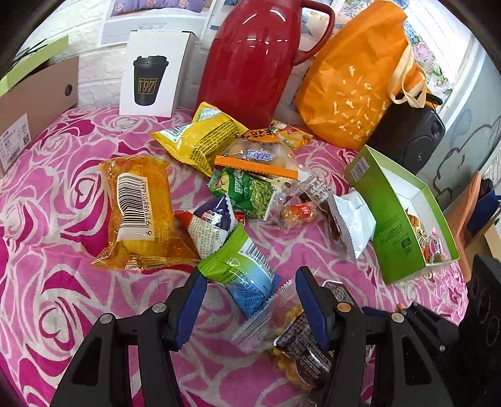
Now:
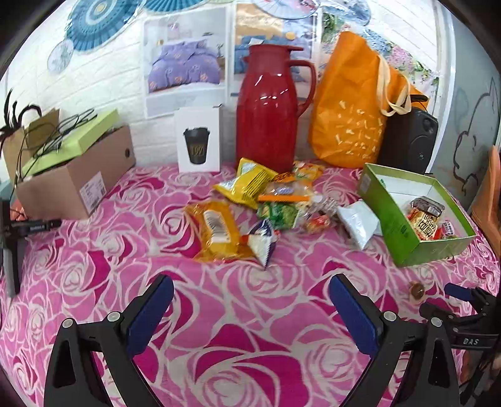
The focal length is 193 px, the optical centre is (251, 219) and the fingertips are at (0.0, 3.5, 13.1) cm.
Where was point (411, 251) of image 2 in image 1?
[412, 272]
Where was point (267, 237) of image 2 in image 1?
[221, 230]
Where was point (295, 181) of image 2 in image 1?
[278, 143]
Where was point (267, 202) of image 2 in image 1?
[228, 168]
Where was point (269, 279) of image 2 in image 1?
[218, 304]
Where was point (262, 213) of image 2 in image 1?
[217, 185]
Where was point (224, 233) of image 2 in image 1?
[145, 220]
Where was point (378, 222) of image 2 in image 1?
[374, 224]
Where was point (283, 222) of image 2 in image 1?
[250, 205]
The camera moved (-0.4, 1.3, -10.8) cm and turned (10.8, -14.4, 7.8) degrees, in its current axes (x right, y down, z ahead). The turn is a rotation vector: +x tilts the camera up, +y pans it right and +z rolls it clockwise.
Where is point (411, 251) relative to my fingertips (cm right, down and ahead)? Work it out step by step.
In image 1: (412, 272)
Lens distortion: too large to triangulate
Depth ≈ 20.8 cm
Right of the camera ≈ 23.4 cm
Down from the camera ≈ 4.7 cm
Offset = (right, down, depth) - fingertips = (23.4, 4.7, 20.8) - (0.0, 3.5, 13.1) = (23.4, 1.2, 7.7) cm
Between the fingers? no
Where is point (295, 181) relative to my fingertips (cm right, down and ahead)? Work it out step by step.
In image 1: (278, 143)
Lens distortion: small
Corrected for the turn = (278, 143) rotated by (-10.8, 14.4, -7.8) degrees = (319, 173)
Parallax in x = 319 - 295 = 24 px
Pixels from centre = 319 - 251 = 68 px
Depth = (focal length × move right - pixels from centre × move ahead) / parallax = (193 × (-0.4) - 68 × (-10.8)) / 24 = (-77.2 - (-734.4)) / 24 = 657.2 / 24 = 27.4 cm
Right of the camera ≈ 6.5 cm
Down from the camera ≈ -5.7 cm
Offset = (right, down, depth) - fingertips = (6.5, -5.7, 27.4) - (0.0, 3.5, 13.1) = (6.5, -9.2, 14.3) cm
Between the fingers? no
